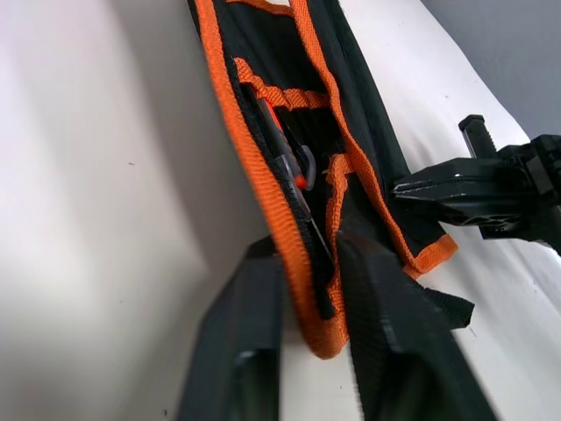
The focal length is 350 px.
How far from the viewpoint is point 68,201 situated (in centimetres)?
8.9

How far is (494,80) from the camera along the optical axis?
1.915ft

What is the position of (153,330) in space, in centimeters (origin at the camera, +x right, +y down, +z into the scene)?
(-3.1, 3.0, 8.5)

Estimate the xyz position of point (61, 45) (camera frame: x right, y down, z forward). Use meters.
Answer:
(-0.071, -0.053, 0.110)

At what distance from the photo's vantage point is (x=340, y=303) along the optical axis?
0.09 metres

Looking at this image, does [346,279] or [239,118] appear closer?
[346,279]

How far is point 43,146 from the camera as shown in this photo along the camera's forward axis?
3.62 inches

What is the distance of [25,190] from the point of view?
0.277 ft

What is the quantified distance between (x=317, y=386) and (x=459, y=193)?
120 mm

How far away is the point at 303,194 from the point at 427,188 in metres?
0.07

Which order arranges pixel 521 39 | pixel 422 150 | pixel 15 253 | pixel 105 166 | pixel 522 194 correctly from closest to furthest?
1. pixel 15 253
2. pixel 105 166
3. pixel 522 194
4. pixel 422 150
5. pixel 521 39

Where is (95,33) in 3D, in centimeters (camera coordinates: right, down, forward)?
(-6.5, -6.2, 12.0)

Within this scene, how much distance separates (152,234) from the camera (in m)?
0.10

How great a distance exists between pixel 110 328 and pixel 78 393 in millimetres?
14

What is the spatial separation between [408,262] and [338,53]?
0.11 m

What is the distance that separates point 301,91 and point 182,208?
0.09 metres

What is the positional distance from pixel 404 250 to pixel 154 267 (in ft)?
0.34

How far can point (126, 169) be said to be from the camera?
10.2 centimetres

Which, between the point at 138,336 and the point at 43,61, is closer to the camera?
the point at 138,336

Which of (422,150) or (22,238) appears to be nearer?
(22,238)

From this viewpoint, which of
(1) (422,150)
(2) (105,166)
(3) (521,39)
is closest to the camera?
(2) (105,166)

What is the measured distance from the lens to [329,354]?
9.1 cm

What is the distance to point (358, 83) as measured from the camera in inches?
7.05
